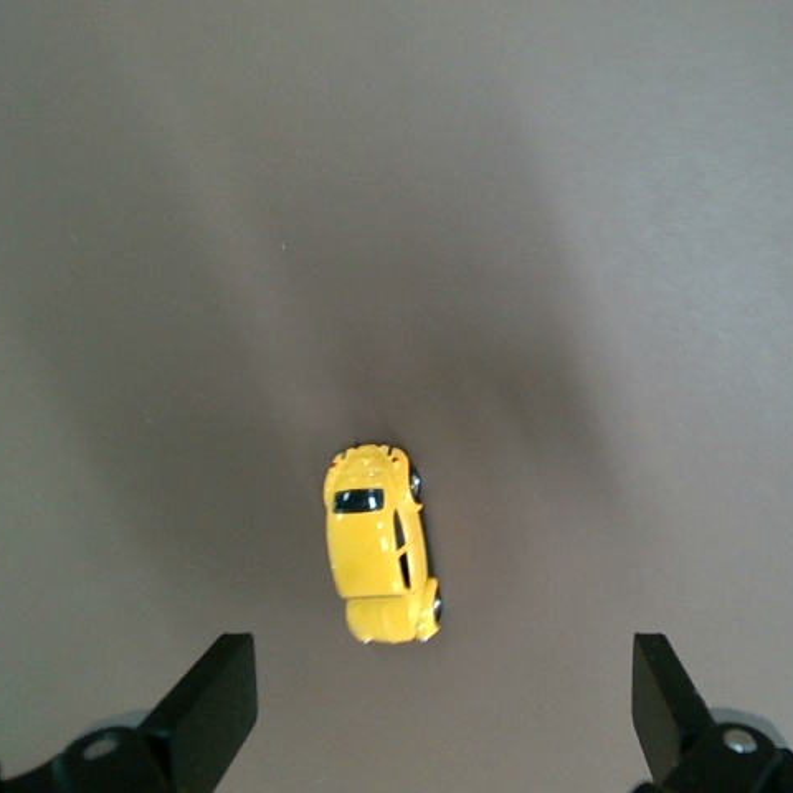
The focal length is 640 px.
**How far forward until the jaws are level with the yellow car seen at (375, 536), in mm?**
Approx. 137 millimeters.

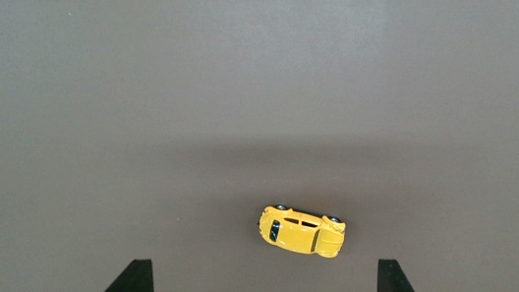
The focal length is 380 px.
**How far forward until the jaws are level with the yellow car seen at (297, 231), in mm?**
Approx. 276 millimeters.

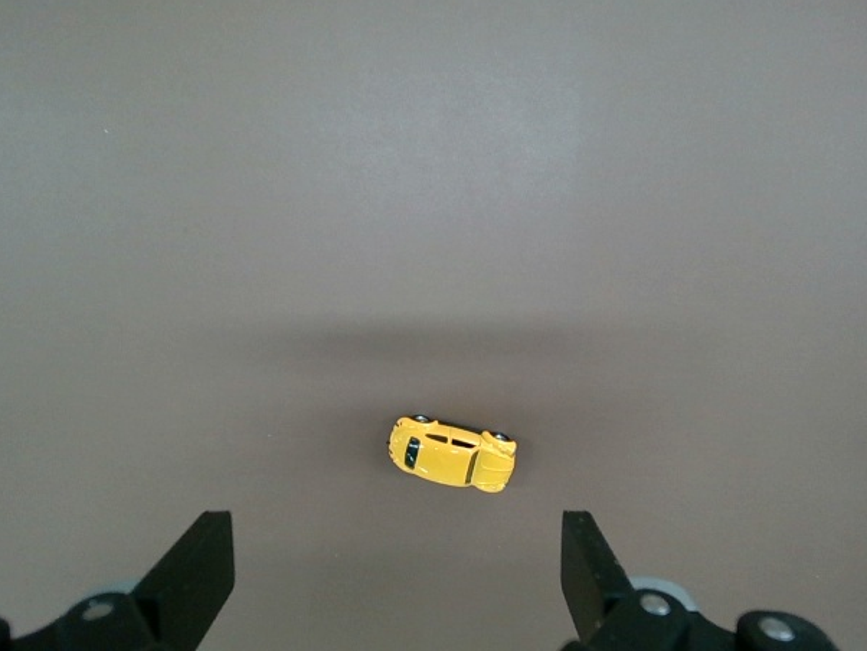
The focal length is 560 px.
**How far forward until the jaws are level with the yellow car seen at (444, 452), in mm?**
Approx. 274 millimeters.

